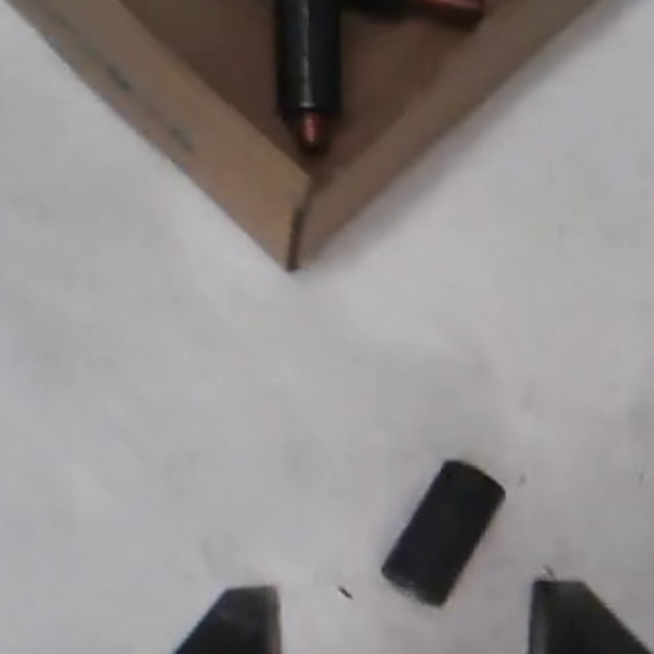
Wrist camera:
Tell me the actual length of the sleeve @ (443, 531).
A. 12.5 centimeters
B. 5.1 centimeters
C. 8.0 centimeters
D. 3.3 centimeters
D. 3.3 centimeters

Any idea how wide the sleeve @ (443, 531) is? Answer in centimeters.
1.6 centimeters

